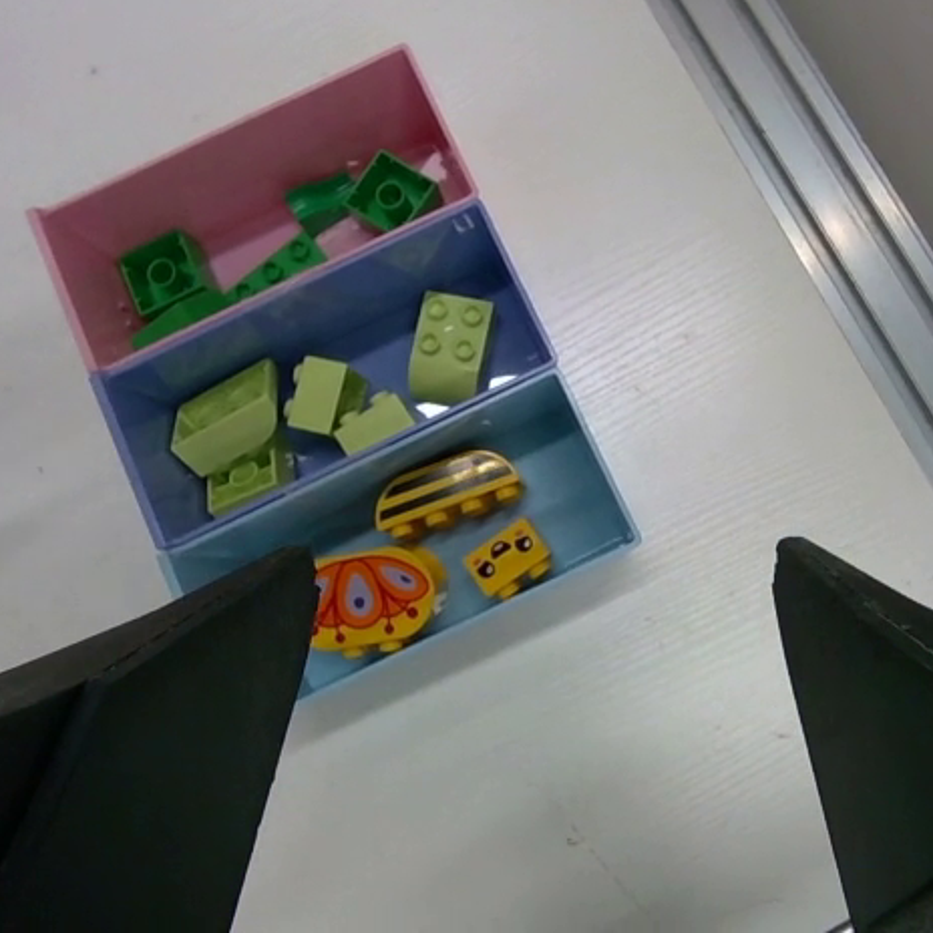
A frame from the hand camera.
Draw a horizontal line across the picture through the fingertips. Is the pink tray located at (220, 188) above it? Yes.
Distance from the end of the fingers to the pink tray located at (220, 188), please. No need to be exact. Around 29 cm, I'd say.
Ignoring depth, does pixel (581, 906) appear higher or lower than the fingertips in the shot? Pixel (581, 906) is lower in the shot.
